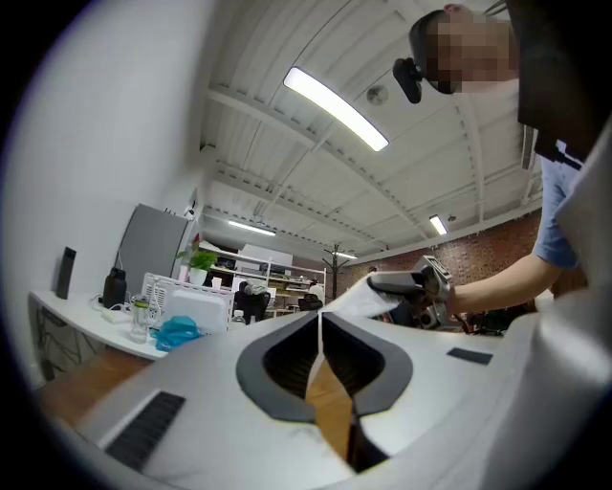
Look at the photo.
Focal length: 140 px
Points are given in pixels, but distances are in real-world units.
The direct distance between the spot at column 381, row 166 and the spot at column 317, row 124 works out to 1.079m.
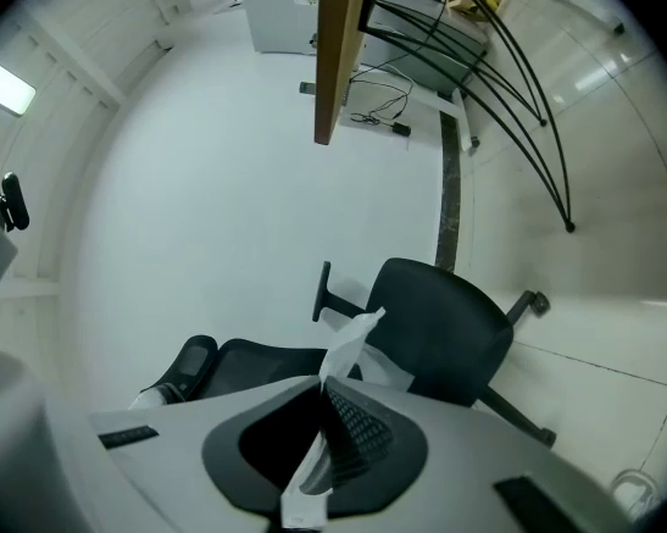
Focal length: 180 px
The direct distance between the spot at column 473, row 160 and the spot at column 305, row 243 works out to 0.989m.
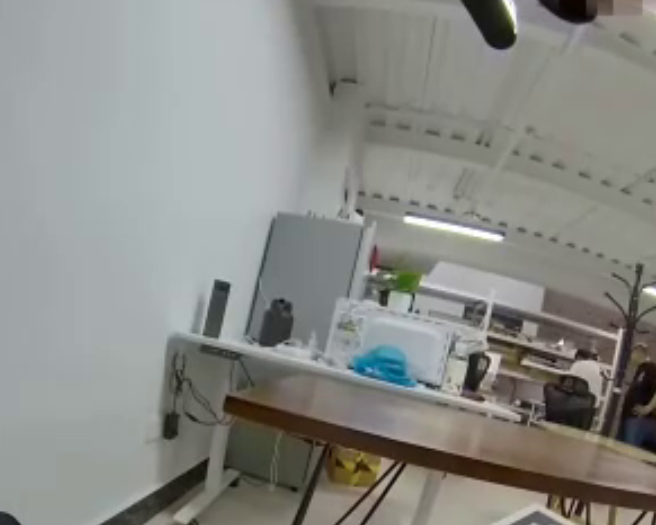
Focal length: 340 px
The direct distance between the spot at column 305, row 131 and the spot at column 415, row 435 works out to 2.070m.
